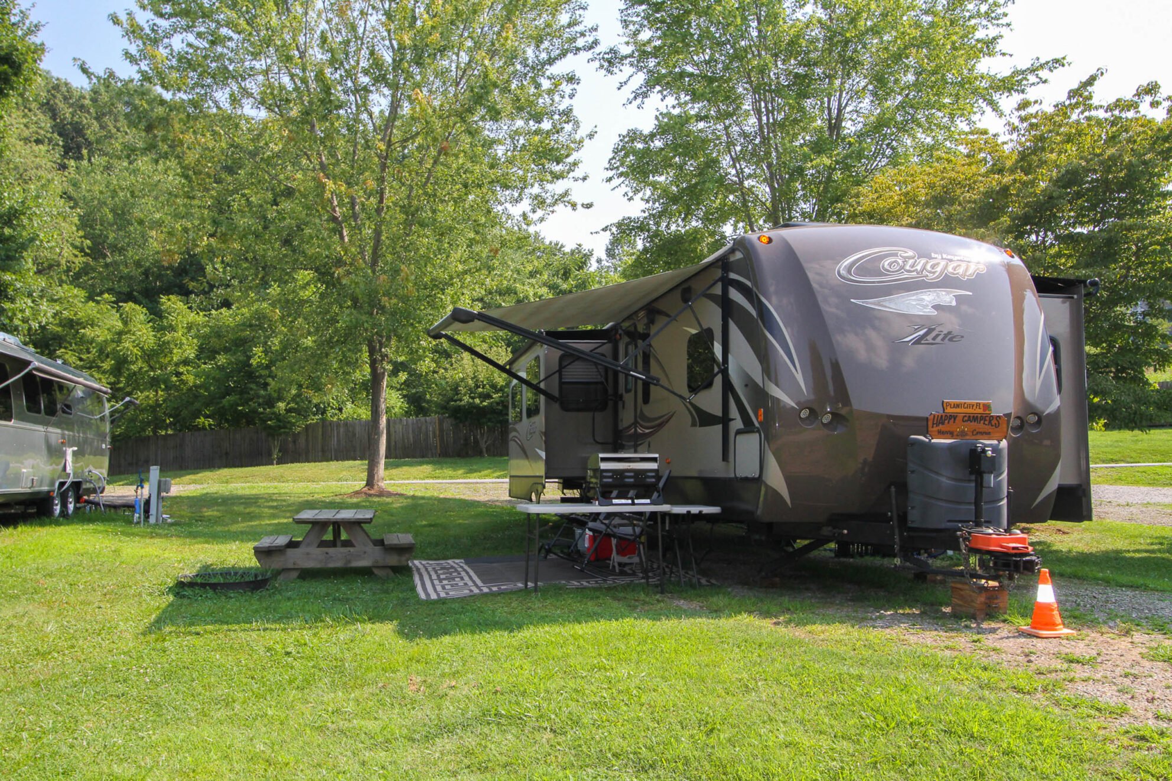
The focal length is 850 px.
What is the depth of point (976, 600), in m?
5.773
